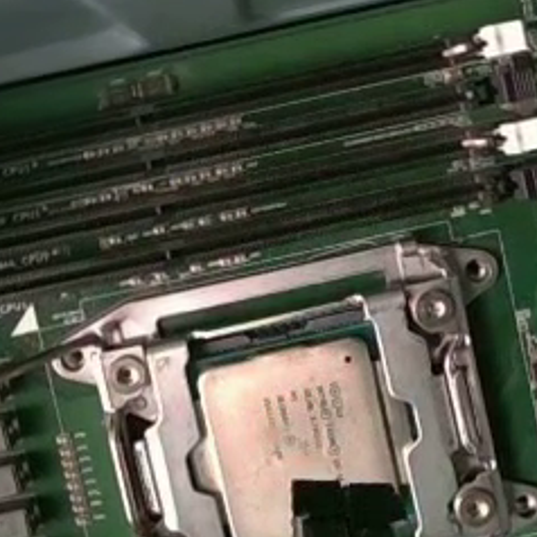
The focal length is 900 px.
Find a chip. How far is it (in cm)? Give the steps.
Location: (294, 414)
Endpoints: (213, 463), (385, 424)
Apparent span = sqrt((385 - 213)^2 + (463 - 424)^2) = 176 px
Physical span: about 3.9 cm
Distance from the camera = focal length * physical span / apparent span = 900 * 3.9 / 176 = 19.9 cm
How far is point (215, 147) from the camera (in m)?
0.200
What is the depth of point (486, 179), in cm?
19.5
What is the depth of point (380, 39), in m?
0.201
